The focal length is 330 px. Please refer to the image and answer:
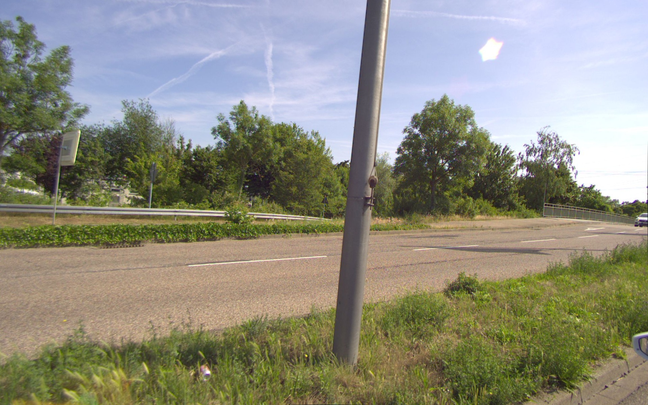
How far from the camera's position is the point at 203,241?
31.7 ft

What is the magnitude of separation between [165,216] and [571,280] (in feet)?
57.7

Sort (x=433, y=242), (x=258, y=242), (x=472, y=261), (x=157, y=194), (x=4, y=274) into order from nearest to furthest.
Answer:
1. (x=4, y=274)
2. (x=472, y=261)
3. (x=258, y=242)
4. (x=433, y=242)
5. (x=157, y=194)

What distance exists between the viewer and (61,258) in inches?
266

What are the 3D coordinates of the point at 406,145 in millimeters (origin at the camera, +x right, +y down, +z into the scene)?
(5205, -3694, 21492)

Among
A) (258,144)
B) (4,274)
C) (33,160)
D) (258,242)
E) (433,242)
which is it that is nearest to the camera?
(4,274)

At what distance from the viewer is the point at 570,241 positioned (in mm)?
12913

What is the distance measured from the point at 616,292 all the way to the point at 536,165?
100 feet

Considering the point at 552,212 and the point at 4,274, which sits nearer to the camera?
the point at 4,274

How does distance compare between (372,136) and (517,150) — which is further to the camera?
(517,150)

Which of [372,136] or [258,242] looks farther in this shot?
[258,242]

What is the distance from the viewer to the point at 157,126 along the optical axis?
3692cm

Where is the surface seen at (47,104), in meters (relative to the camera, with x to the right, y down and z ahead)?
(-12.12, -4.20, 14.46)

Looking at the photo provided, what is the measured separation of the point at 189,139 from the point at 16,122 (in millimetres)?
17389

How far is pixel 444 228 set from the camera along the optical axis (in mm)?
15784

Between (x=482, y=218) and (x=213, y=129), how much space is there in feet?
61.5

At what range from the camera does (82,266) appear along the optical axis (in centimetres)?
603

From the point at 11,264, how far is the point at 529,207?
107 feet

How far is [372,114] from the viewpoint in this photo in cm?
226

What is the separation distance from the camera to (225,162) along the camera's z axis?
27.6 metres

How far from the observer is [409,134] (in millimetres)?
22083

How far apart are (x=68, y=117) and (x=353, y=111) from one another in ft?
56.1

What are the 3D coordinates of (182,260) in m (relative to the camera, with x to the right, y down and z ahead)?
(-2.96, 1.08, 6.83)
